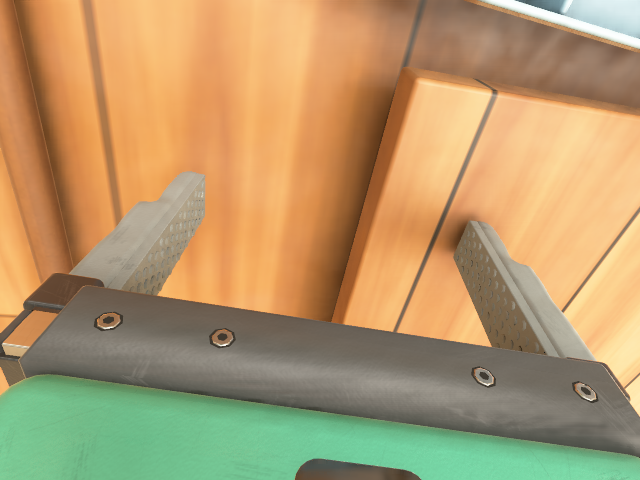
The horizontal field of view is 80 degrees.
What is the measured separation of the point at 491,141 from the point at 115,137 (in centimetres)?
16.4

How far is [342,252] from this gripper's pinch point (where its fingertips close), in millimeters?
67

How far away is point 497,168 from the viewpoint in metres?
0.154

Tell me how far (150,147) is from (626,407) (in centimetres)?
19.2

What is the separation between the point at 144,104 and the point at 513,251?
182 millimetres

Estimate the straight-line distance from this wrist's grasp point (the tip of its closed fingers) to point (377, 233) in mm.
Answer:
20

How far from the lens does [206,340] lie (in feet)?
0.230

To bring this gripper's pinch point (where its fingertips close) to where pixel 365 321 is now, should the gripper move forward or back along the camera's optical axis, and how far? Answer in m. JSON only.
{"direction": "forward", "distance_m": 0.036}

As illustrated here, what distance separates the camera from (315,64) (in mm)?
167

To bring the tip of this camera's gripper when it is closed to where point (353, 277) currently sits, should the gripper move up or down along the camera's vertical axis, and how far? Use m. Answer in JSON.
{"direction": "down", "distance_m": 0.028}

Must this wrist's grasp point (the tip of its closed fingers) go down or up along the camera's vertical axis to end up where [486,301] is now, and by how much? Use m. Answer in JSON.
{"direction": "down", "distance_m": 0.031}

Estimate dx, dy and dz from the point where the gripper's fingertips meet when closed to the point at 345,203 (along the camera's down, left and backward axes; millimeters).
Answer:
(-10, -7, -45)

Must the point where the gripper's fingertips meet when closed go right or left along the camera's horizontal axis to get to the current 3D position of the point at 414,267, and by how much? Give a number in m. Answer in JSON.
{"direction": "right", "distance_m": 0.038}

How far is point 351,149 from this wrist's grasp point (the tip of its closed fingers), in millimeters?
46

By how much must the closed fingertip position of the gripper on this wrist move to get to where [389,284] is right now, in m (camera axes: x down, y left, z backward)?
(0.031, -0.027, -0.022)

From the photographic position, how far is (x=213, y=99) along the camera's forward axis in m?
0.172

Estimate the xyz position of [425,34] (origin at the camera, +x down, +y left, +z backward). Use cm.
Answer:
(-8.8, -4.5, -16.4)

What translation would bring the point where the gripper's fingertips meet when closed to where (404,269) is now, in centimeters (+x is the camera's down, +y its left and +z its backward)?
(2.4, -3.3, -1.7)

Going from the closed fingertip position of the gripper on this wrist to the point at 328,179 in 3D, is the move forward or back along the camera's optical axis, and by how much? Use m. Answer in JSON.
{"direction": "forward", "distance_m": 0.036}

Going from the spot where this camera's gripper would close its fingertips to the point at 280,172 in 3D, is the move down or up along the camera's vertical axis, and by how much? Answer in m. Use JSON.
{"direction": "up", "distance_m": 0.025}
